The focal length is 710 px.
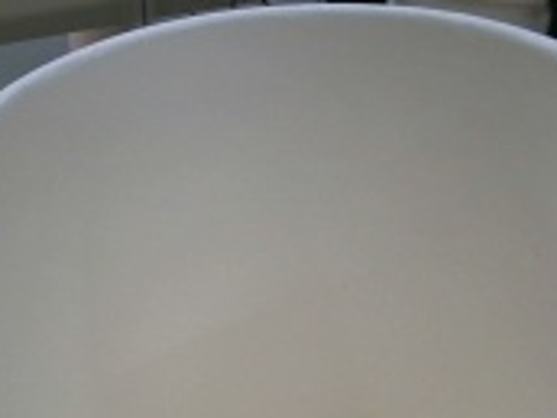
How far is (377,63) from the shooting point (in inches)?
4.75

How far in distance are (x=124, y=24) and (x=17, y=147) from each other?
1.757 meters

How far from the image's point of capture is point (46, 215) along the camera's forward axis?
3.78 inches

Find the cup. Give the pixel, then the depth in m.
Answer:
(315, 309), 0.150 m

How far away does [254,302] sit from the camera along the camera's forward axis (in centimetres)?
14.6

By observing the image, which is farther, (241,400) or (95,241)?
(241,400)

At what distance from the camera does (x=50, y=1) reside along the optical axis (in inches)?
64.10

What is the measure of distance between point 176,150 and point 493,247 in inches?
2.17

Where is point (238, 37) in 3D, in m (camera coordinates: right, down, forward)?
(-0.007, -0.029, 0.121)

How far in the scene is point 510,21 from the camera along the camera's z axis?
0.246 metres

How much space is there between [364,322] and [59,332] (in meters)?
0.069

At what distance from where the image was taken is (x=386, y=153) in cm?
12.8

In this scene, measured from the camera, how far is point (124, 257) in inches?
4.65

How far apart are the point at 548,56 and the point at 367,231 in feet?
0.169

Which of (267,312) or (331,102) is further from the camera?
(267,312)

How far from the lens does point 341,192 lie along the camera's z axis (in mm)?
136

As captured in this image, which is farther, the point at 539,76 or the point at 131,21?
the point at 131,21

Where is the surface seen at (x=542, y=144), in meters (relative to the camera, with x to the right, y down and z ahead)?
(0.036, -0.009, 0.100)
